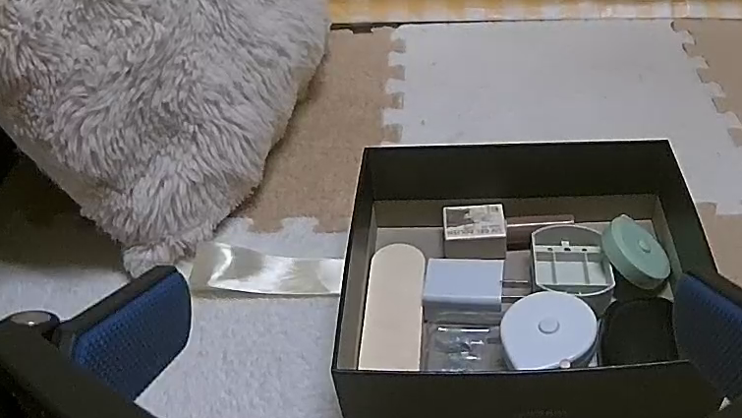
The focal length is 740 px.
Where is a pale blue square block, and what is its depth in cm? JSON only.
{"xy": [461, 282], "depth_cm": 42.0}
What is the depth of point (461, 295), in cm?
41.2
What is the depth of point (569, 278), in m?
0.427
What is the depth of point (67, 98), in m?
0.395
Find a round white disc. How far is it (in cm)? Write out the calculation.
Location: (549, 329)
Edges: (501, 334), (598, 326)
Size in the image = sqrt((598 - 501)^2 + (334 - 326)^2) = 97 px
True size ≈ 5.2 cm
Depth = focal length * true size / size in the image = 740 * 5.2 / 97 = 39.7 cm
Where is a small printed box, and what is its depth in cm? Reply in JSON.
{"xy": [474, 221], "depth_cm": 46.7}
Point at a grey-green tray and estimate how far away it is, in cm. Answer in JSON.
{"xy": [567, 258], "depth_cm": 44.0}
